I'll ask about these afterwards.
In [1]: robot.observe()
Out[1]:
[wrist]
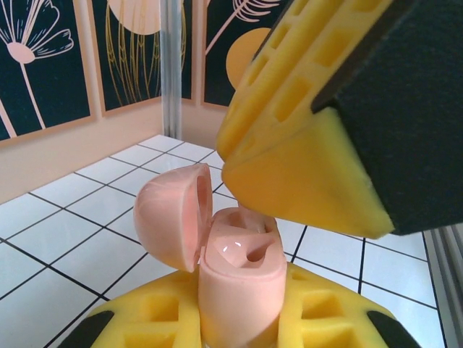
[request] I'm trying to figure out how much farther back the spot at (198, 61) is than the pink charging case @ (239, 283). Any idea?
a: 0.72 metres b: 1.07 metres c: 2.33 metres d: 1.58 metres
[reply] a: 0.72 metres
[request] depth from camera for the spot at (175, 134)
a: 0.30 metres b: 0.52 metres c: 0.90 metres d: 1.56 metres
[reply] c: 0.90 metres
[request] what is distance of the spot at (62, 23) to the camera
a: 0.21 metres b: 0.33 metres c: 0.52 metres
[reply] c: 0.52 metres
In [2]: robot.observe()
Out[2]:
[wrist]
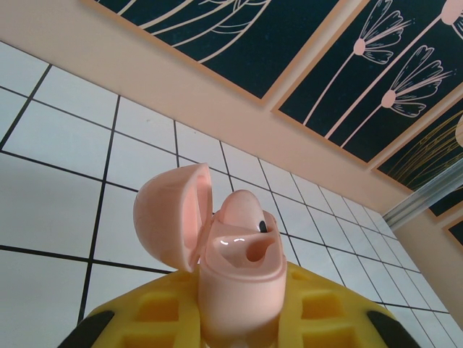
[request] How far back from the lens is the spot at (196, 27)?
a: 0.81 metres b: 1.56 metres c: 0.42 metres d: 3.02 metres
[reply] c: 0.42 metres
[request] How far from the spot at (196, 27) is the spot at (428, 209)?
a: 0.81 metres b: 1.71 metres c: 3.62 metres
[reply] a: 0.81 metres
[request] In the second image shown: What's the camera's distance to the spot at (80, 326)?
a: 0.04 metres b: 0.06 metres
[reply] b: 0.06 metres
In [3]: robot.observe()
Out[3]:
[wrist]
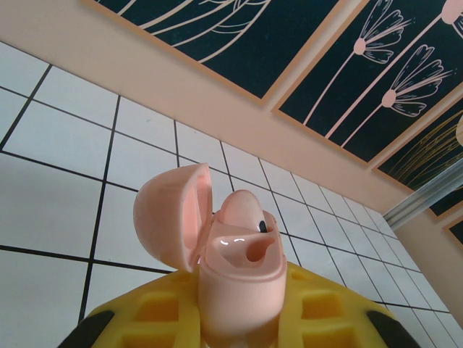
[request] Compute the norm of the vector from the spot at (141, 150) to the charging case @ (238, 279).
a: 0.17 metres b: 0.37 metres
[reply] b: 0.37 metres
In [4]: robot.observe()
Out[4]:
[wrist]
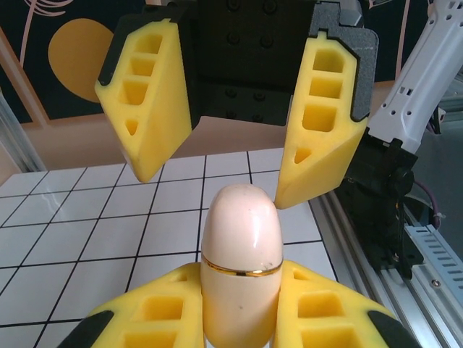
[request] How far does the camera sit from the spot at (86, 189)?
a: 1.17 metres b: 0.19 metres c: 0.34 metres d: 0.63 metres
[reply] d: 0.63 metres
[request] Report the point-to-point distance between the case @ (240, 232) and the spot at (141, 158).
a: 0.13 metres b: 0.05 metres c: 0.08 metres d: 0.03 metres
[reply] b: 0.05 metres
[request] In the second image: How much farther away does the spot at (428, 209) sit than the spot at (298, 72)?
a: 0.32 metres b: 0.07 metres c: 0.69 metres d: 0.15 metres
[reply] a: 0.32 metres
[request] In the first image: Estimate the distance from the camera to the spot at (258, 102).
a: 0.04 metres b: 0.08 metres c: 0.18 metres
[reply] b: 0.08 metres
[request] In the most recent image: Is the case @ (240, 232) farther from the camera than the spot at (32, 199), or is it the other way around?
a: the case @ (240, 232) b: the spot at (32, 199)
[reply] b: the spot at (32, 199)
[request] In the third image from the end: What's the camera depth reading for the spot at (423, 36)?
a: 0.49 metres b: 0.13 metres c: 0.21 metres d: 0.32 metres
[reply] a: 0.49 metres
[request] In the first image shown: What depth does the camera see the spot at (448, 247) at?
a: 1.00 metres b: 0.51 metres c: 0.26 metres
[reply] b: 0.51 metres
